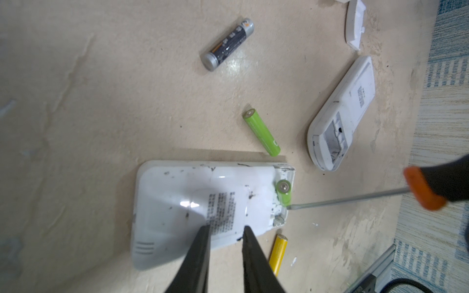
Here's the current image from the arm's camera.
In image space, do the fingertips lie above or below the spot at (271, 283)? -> The fingertips appear above the spot at (271, 283) in the image.
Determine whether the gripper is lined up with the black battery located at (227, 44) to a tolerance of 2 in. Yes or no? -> no
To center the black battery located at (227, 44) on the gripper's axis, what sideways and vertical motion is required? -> The alignment correction needed for the black battery located at (227, 44) in the gripper frame is 0.1 in right and 3.6 in up.
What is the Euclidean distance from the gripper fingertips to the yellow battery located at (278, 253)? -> About 3.7 in from the yellow battery located at (278, 253).
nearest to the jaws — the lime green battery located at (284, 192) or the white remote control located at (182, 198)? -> The white remote control.
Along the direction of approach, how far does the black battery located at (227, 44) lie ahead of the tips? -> Roughly 2.1 in.
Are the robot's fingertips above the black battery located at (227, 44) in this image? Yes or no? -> No.
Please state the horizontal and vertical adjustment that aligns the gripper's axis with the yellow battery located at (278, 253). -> Aligning the claw with the yellow battery located at (278, 253) in the gripper frame takes 2.0 in right and 2.8 in down.
